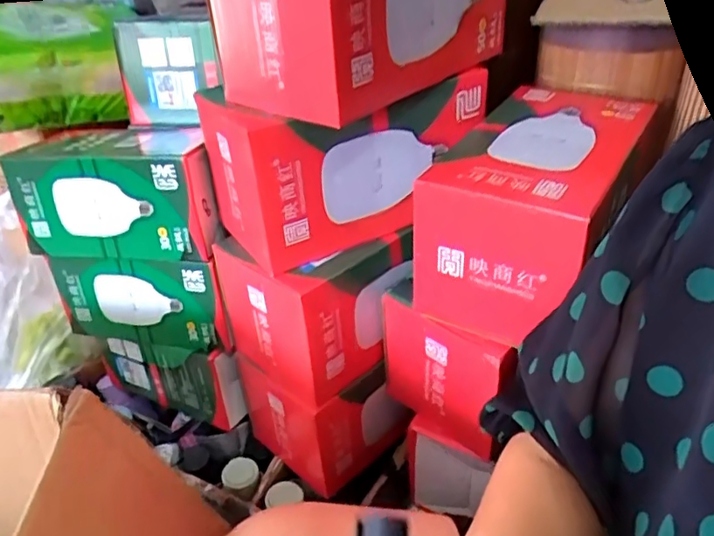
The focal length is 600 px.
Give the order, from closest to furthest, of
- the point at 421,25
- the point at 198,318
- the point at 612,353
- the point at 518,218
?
the point at 612,353 → the point at 518,218 → the point at 421,25 → the point at 198,318

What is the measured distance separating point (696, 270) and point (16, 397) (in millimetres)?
453

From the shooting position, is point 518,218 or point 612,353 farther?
point 518,218

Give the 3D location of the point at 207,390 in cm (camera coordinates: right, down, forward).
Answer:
(-16.0, 13.1, 63.7)

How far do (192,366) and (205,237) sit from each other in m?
0.147

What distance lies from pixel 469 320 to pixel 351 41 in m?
0.232

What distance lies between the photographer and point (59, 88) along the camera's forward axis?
0.668 meters

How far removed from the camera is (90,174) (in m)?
0.544

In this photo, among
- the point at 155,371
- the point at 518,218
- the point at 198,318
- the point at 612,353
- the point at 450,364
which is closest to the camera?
the point at 612,353

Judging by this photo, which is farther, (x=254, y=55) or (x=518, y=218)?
(x=254, y=55)

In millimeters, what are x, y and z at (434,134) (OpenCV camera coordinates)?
(68, -117, 525)

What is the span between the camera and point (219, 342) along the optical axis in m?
0.614

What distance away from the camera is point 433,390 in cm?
55.3

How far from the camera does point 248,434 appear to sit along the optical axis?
680 millimetres

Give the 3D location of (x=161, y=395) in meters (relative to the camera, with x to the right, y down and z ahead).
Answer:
(-0.229, 0.150, 0.698)

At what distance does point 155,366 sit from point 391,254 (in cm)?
31.3

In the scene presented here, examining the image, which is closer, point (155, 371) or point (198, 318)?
point (198, 318)

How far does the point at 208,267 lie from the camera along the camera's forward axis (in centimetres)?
57.5

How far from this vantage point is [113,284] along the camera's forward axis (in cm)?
61.2

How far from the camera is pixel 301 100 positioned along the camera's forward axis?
1.643ft

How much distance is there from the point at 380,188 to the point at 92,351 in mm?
488

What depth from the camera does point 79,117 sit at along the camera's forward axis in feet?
2.277

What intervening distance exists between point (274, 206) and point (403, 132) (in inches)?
5.01
